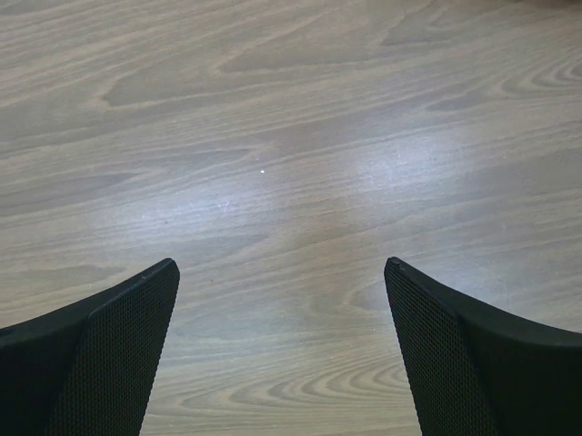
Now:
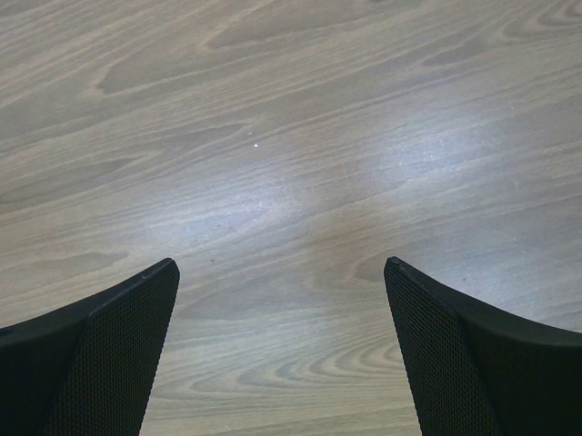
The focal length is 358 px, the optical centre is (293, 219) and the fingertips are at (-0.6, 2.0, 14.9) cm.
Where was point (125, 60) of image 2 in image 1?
[134, 74]
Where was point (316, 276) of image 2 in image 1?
[313, 301]
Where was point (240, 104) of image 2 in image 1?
[249, 129]
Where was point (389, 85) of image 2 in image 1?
[394, 126]
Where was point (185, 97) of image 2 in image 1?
[193, 118]
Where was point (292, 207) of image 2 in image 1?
[294, 234]
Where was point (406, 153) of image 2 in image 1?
[405, 191]
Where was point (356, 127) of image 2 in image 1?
[360, 162]
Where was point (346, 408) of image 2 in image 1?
[335, 427]
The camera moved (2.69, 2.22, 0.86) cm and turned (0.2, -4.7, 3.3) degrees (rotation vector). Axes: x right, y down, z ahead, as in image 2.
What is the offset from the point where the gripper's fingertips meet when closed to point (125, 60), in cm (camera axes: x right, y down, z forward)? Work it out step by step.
In image 1: (134, 74)
Lens distortion: small
Corrected for the turn = (134, 74) rotated by (-0.2, 4.7, -3.3) degrees = (161, 88)
Parallax in x = 161 - 125 = 36 px
Pixels from centre = 161 - 293 = -132 px
Depth = (focal length * move right - pixels from centre * move ahead) / parallax = (358 * 2.69 - (-132) * 0.86) / 36 = (963.02 - (-113.52)) / 36 = 1076.54 / 36 = 29.9 cm
Right of the camera ≈ -14.2 cm
Down from the camera ≈ -13.6 cm
From the fingertips = (right, down, depth) - fingertips = (-14.2, -13.6, 29.9) - (-0.6, 2.0, 14.9) = (-13.6, -15.6, 15.0) cm
If I closed now, would that point be between the fingertips? no
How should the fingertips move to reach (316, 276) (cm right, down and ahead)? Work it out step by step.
In image 1: (313, 301)
Lens distortion: small
Corrected for the turn = (313, 301) rotated by (-0.2, 4.7, -3.3) degrees = (347, 301)
Parallax in x = 347 - 316 = 31 px
Pixels from centre = 347 - 293 = 54 px
Depth = (focal length * move right - pixels from centre * move ahead) / parallax = (358 * 2.69 - 54 * 0.86) / 31 = (963.02 - 46.44) / 31 = 916.58 / 31 = 29.6 cm
Right of the camera = (x - centre x) * depth / focal length = (316 - 293) * 29.6 / 358 = 1.9 cm
Down from the camera = (y - centre y) * depth / focal length = (276 - 219) * 29.6 / 358 = 4.7 cm
From the fingertips = (right, down, depth) - fingertips = (1.9, 4.7, 29.6) - (-0.6, 2.0, 14.9) = (2.5, 2.7, 14.7) cm
If I closed now, would that point be between the fingertips? no
